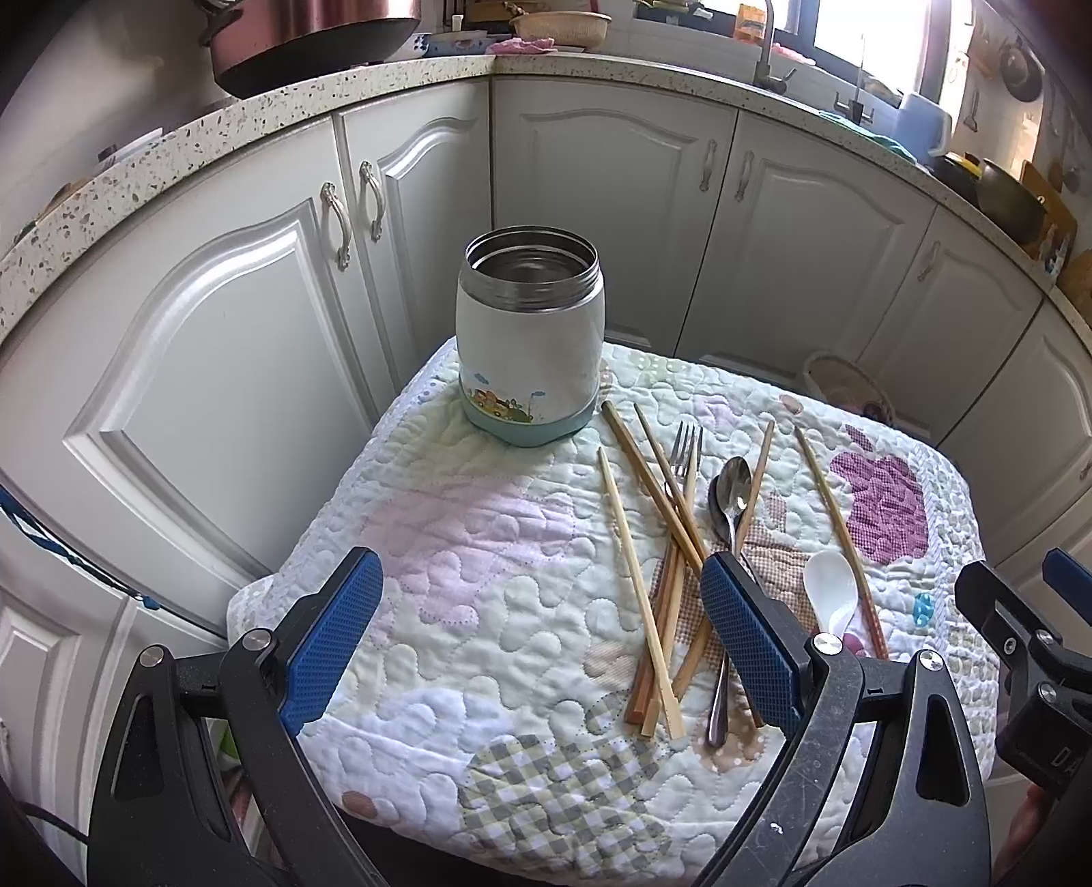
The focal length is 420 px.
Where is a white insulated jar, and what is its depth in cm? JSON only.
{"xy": [529, 306], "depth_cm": 22.0}
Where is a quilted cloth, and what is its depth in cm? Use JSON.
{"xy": [471, 728], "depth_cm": 18.7}
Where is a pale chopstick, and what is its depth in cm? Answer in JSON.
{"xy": [676, 731], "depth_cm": 17.4}
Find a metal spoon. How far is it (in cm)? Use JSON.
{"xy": [734, 482], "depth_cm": 26.9}
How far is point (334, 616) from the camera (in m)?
0.08
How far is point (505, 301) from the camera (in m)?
0.22
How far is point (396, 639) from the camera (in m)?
0.22
